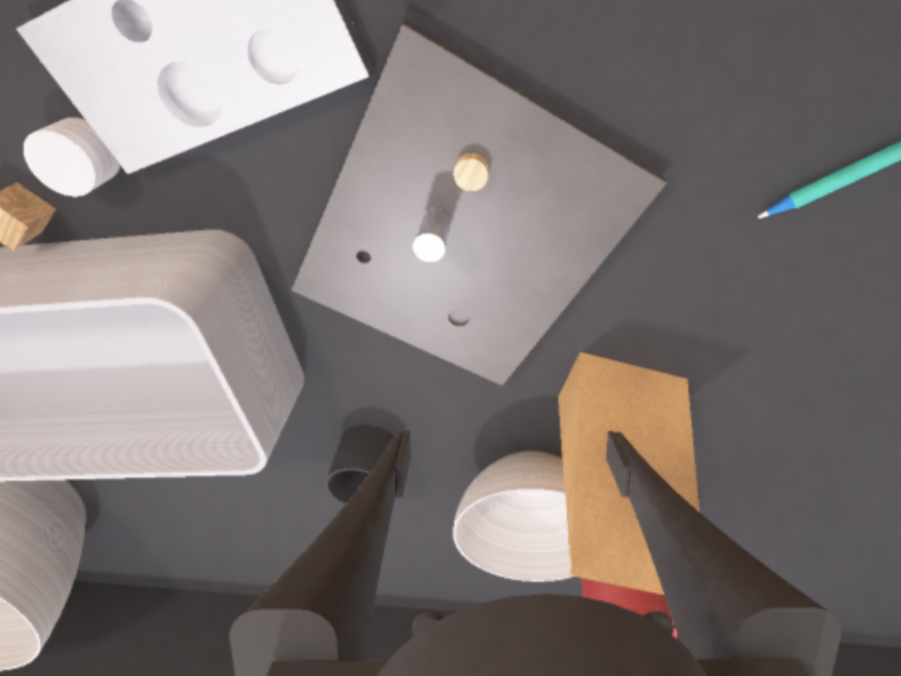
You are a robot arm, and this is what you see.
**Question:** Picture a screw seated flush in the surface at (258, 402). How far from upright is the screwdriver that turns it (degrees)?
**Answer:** 90°

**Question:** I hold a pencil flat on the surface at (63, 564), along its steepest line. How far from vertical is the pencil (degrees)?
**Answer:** 15°

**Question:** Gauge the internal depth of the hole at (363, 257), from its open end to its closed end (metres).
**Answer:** 0.007 m

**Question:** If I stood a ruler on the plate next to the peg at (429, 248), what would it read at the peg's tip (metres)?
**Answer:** 0.036 m

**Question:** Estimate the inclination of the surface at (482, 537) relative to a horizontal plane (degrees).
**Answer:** 71°

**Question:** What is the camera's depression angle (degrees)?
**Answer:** 50°

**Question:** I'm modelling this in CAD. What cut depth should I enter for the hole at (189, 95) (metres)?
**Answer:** 0.009 m

